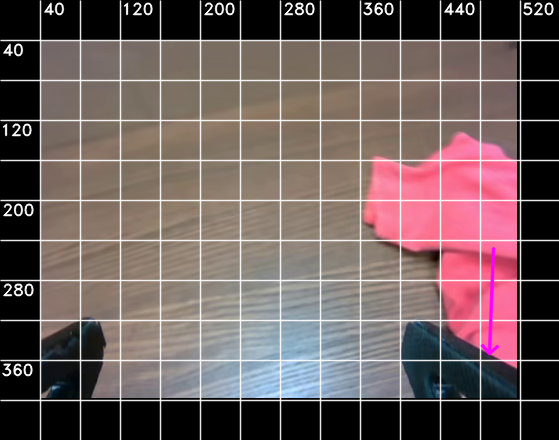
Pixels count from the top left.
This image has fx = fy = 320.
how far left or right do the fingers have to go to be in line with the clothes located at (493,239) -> Right by 216 millimetres
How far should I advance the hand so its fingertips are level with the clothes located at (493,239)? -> 183 millimetres
